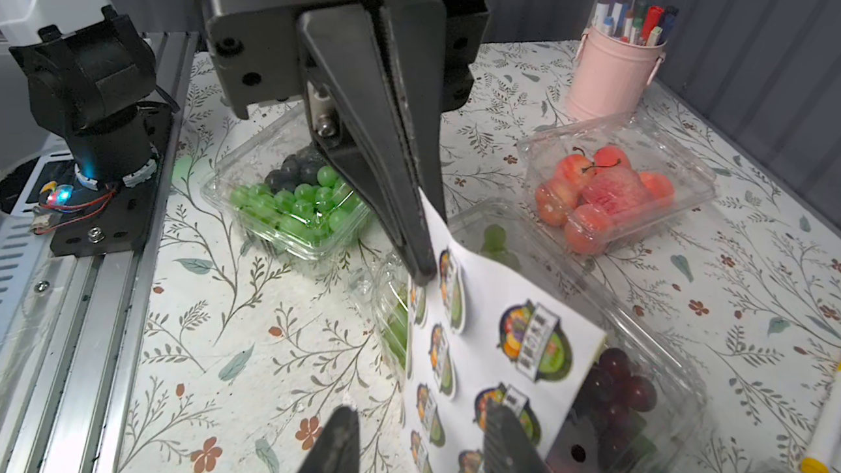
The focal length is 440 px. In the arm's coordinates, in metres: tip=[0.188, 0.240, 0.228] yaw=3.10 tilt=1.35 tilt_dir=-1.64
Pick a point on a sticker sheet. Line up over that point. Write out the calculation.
Sticker sheet: pixel (501, 344)
Where the gripper would land: below the picture
Offset right in the picture ≈ 0.015 m
Offset up in the picture ≈ 0.015 m
Picture right, in the arm's axes = (cos(yaw), sin(yaw)) = (cos(3.10), sin(3.10)) = (-0.999, 0.042)
Picture up, in the arm's axes = (-sin(yaw), cos(yaw)) = (-0.042, -0.999)
Move = offset right · picture right + offset up · picture up = 0.015 · (-0.999, 0.042) + 0.015 · (-0.042, -0.999) = (-0.016, -0.014) m
Target = tip + move = (0.188, 0.240) + (-0.016, -0.014) = (0.172, 0.226) m
Length of the move = √((-0.016)² + (-0.014)²) = 0.021 m
Lined up already (within 0.02 m)? 0.021 ≥ 0.02, so no
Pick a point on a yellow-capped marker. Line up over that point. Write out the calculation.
Yellow-capped marker: pixel (836, 411)
Where the gripper would land: below the picture
Offset right in the picture ≈ 0.334 m
Offset up in the picture ≈ 0.114 m
Picture right, in the arm's axes = (cos(yaw), sin(yaw)) = (cos(3.10), sin(3.10)) = (-0.999, 0.042)
Picture up, in the arm's axes = (-sin(yaw), cos(yaw)) = (-0.042, -0.999)
Move = offset right · picture right + offset up · picture up = 0.334 · (-0.999, 0.042) + 0.114 · (-0.042, -0.999) = (-0.338, -0.100) m
Target = tip + move = (0.188, 0.240) + (-0.338, -0.100) = (-0.150, 0.140) m
Length of the move = √((-0.338)² + (-0.100)²) = 0.352 m
Lined up already (within 0.02 m)? 0.352 ≥ 0.02, so no
